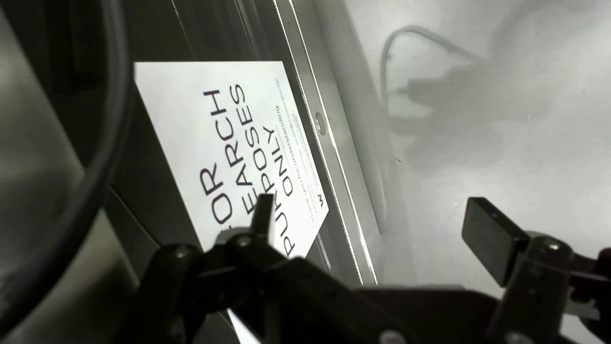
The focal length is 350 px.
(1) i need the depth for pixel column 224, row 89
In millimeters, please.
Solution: About 301 mm.
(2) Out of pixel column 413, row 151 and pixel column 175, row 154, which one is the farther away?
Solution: Pixel column 413, row 151.
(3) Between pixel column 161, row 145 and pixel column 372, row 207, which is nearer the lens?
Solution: Pixel column 161, row 145.
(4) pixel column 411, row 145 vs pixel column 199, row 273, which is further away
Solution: Pixel column 411, row 145.
